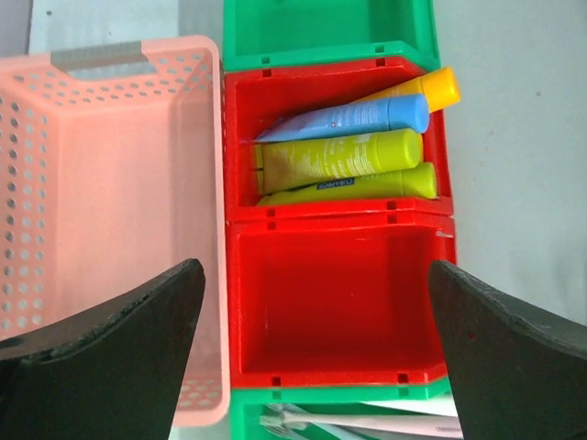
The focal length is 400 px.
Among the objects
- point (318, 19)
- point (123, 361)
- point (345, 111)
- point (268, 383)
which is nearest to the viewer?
point (123, 361)

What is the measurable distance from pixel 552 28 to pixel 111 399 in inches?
17.73

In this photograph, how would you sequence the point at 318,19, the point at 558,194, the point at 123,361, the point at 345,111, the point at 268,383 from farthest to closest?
1. the point at 318,19
2. the point at 558,194
3. the point at 345,111
4. the point at 268,383
5. the point at 123,361

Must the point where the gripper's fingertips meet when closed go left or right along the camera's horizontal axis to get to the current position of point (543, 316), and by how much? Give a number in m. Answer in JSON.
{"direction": "right", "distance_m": 0.049}

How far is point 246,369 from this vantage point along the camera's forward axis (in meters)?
0.291

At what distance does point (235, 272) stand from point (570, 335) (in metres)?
0.241

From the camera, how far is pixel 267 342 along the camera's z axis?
14.01 inches

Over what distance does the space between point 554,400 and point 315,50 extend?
292mm

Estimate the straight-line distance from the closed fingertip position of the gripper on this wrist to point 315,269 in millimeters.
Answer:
214

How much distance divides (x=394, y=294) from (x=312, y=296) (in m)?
0.074

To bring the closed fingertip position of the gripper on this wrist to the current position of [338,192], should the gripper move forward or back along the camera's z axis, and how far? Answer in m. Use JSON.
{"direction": "forward", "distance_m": 0.163}

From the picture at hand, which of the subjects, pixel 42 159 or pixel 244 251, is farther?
pixel 42 159

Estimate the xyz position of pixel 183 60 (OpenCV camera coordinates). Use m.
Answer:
(-0.092, -0.134, 0.338)

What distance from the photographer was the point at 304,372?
10.97 inches

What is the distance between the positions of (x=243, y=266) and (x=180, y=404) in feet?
0.365

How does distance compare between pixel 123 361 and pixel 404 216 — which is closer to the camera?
pixel 123 361

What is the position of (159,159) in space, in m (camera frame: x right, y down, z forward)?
(-0.133, -0.060, 0.401)

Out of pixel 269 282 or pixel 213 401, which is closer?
pixel 213 401

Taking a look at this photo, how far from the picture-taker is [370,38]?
0.380 metres

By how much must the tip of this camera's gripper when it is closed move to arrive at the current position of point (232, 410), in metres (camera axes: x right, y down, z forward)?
(-0.051, 0.116, 0.133)

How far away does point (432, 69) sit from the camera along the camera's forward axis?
32.1 centimetres

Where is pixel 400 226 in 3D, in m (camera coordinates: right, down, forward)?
(0.079, 0.005, 0.286)

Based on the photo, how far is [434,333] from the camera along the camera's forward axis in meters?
0.311

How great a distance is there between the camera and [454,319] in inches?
4.66

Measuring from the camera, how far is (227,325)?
11.27 inches

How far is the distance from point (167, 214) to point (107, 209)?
62 millimetres

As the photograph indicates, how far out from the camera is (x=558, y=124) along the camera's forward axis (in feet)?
1.129
